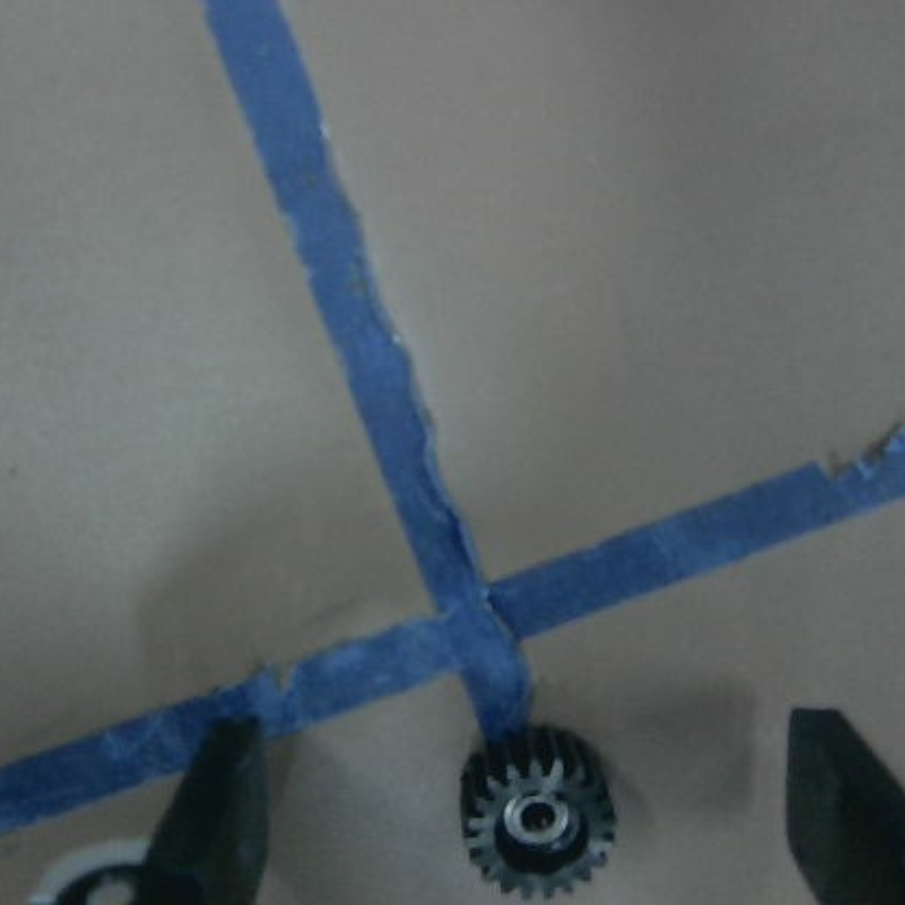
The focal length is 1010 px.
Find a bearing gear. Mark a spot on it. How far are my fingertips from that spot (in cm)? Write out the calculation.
Where the fingertips would meet: pixel (521, 748), depth ~ 16.0 cm
Bearing gear: pixel (536, 801), depth ~ 14.5 cm
Forward = object depth - fingertip depth = 14.5 - 16.0 = -1.5 cm
Right of the fingertips ~ 0.1 cm
Down from the fingertips ~ 0.2 cm
Straight-line distance = sqrt(forward**2 + right**2 + down**2) = sqrt((-1.5)**2 + 0.1**2 + 0.2**2) = 1.5 cm
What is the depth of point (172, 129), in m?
0.137
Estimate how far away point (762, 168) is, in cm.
14.0
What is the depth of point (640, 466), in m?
0.146
